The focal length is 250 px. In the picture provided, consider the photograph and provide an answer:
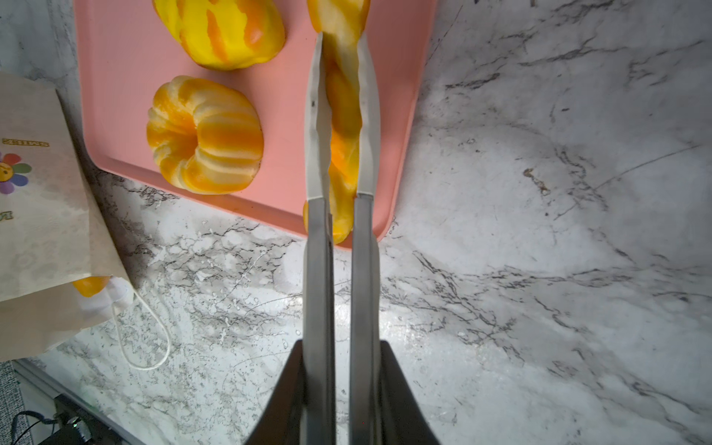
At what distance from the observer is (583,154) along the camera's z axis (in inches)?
5.58

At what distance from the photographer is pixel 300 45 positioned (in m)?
0.191

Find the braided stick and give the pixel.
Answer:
(343, 115)

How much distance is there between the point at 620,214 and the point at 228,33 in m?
0.267

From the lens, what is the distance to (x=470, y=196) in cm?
16.7

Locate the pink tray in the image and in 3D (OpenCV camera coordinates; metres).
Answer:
(115,96), at (-0.262, -0.125, 0.283)

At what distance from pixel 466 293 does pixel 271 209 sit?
170mm

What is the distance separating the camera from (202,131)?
182 mm

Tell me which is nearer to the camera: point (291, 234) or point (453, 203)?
point (453, 203)

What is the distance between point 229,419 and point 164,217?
0.241 metres

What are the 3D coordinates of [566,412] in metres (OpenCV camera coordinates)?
(0.148, 0.124, 0.166)

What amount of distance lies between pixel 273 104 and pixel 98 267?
0.858ft

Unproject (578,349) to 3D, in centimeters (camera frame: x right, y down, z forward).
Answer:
(14.8, 8.0, 15.8)

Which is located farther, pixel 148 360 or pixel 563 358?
pixel 148 360

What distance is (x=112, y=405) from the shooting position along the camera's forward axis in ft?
1.368

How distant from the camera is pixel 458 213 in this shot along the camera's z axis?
6.73 inches

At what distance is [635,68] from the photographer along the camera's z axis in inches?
5.07

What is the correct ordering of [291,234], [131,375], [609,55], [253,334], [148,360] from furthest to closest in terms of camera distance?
[131,375] → [148,360] → [253,334] → [291,234] → [609,55]

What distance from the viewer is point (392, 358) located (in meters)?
0.072
